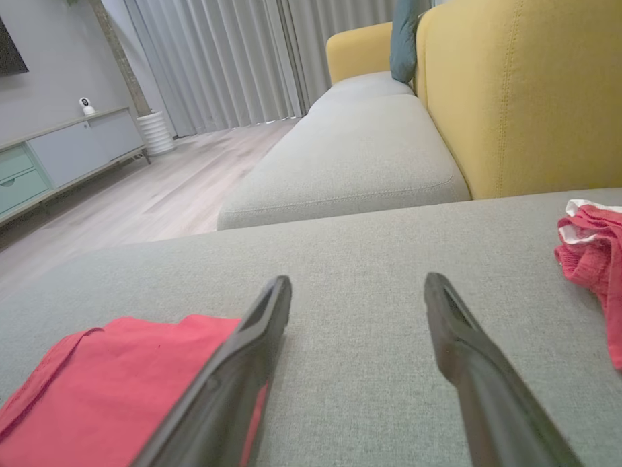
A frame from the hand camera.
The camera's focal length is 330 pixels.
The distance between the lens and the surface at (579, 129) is 18.4 in.
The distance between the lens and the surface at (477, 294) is 11.0 in.
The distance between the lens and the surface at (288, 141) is 44.6 in.
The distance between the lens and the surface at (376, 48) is 100.6 in.
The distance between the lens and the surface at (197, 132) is 162.6 in.
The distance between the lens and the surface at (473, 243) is 13.7 in.
